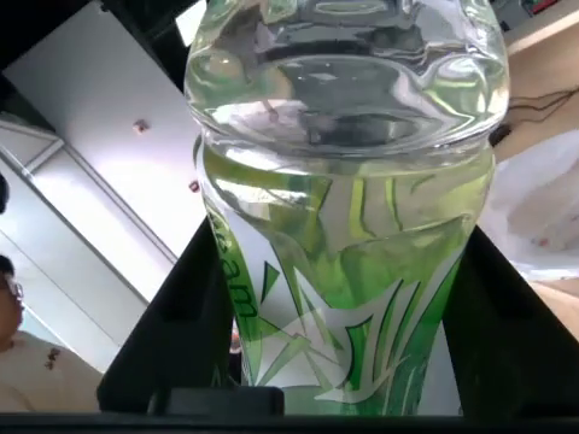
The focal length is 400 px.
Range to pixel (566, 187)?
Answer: Around 54.5 centimeters.
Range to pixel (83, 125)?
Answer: Around 377.1 centimeters.
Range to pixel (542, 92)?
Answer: Around 92.1 centimeters.
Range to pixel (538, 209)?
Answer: Around 55.4 centimeters.
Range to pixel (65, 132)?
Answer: Around 379.4 centimeters.
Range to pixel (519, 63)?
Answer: Around 91.6 centimeters.
